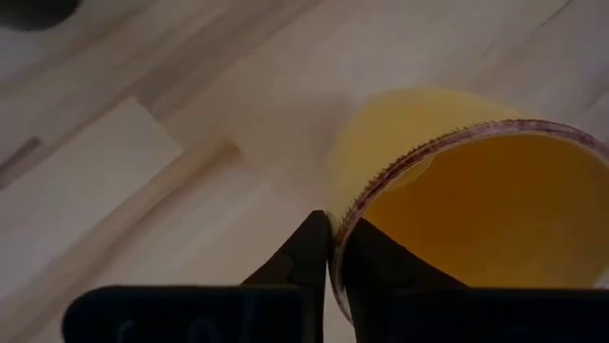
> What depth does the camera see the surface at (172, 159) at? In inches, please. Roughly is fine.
About 7 in.
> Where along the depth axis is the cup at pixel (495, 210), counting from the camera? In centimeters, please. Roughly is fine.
I'd say 13 cm.
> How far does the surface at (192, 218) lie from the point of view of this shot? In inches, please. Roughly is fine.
Depth: 7 in.
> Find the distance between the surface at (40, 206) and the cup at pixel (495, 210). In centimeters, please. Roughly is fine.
Somewhere around 22 cm.
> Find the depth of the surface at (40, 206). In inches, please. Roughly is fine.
The camera is 6 in from the surface at (40, 206).
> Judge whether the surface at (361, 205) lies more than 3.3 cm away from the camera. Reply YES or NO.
YES.
